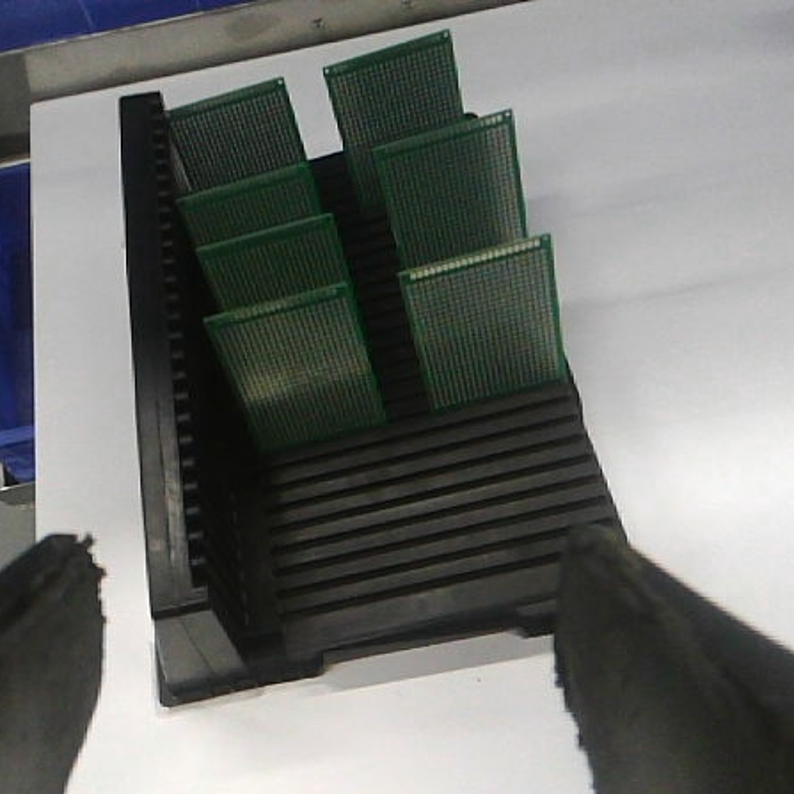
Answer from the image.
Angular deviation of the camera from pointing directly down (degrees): 28°
